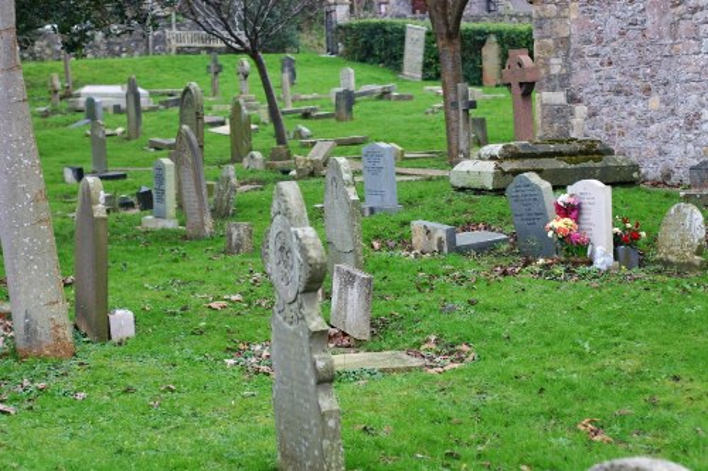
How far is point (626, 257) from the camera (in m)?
14.672
